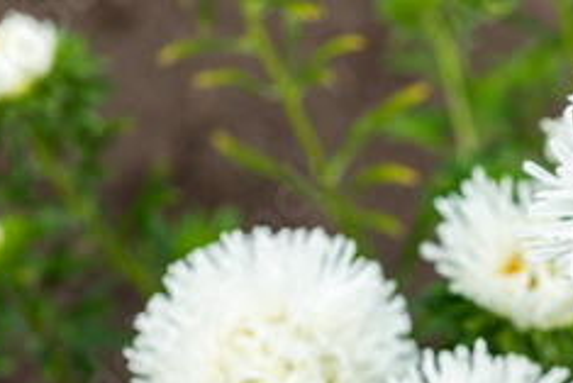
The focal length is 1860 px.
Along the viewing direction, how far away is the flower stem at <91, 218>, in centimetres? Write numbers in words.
fifty-nine centimetres
